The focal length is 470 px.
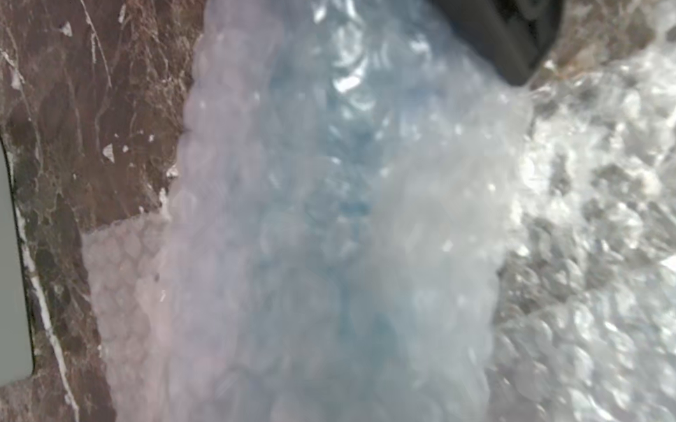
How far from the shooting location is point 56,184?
20.2cm

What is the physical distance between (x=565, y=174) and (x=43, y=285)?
21.8 cm

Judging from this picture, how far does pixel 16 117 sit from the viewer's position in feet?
0.680

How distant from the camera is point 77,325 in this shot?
0.208 metres

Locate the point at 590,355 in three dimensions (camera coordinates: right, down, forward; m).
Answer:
(0.066, 0.035, 0.124)

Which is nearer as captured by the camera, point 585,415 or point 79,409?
point 585,415

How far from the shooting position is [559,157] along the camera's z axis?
12.1cm

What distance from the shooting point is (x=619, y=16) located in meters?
0.112

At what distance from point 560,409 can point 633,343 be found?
0.025m

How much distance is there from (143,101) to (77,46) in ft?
0.134

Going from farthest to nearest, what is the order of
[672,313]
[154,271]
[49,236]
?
[49,236]
[154,271]
[672,313]

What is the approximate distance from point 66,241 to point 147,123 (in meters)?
0.069

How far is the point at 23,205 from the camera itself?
214 mm

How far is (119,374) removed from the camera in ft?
0.658

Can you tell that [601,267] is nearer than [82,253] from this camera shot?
Yes

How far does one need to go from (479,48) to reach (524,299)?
7.5cm

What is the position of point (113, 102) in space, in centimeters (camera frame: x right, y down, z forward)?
(-8.8, -4.0, 18.2)

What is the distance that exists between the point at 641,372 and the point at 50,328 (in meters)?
0.229

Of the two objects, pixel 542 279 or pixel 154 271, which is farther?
pixel 154 271

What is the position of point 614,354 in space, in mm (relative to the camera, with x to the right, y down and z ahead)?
(70, 34, 121)

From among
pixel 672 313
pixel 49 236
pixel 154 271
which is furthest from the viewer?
pixel 49 236

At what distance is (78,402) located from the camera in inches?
8.43

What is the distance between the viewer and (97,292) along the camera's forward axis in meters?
0.200
